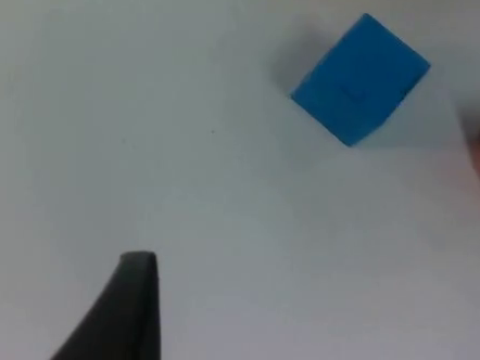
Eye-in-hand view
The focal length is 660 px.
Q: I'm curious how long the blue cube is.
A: about 0.066 meters
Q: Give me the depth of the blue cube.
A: about 0.365 meters
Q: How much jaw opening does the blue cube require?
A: about 0.047 meters
